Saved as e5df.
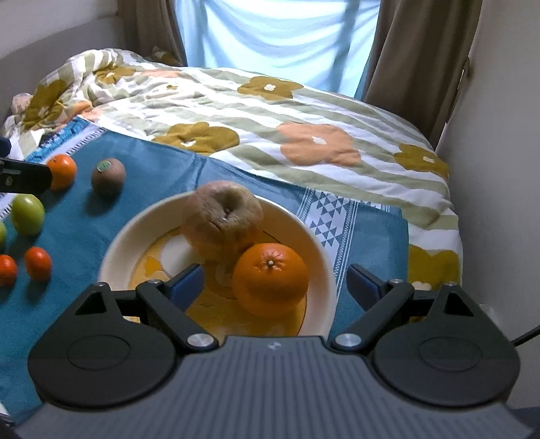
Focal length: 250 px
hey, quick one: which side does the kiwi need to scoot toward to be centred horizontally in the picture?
right
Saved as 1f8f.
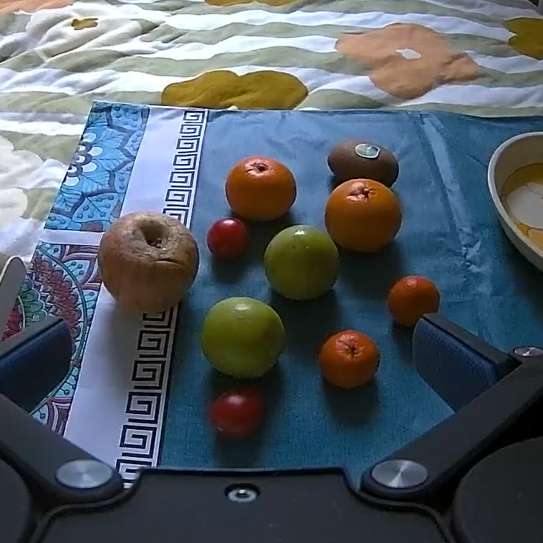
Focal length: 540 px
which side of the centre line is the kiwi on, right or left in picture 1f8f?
right
